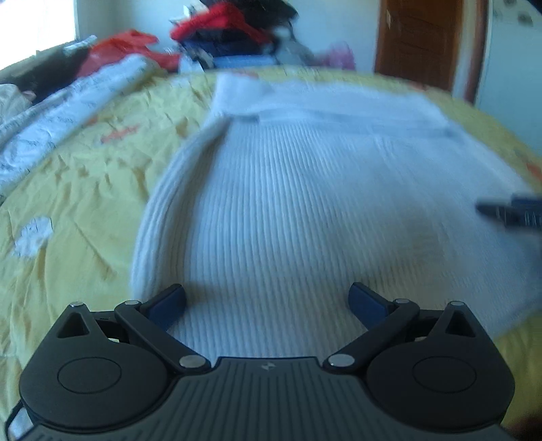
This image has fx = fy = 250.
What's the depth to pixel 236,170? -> 24 cm.
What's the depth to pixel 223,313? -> 14 cm.
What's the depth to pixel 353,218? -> 19 cm.
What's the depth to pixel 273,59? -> 81 cm.
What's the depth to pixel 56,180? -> 25 cm.
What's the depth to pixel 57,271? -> 16 cm.
